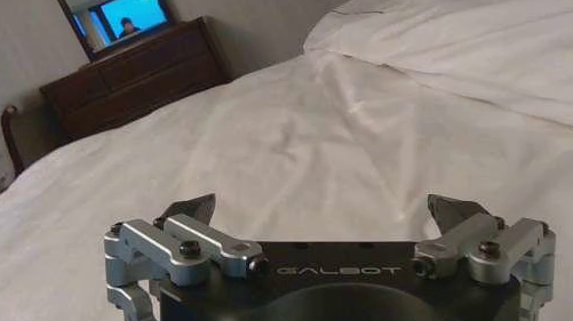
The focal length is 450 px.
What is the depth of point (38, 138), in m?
2.854
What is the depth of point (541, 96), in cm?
41.9
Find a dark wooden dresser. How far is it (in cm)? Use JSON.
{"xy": [175, 63], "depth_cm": 290.2}
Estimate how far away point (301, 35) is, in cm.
342.8
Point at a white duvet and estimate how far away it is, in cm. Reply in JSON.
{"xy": [508, 88], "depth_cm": 46.4}
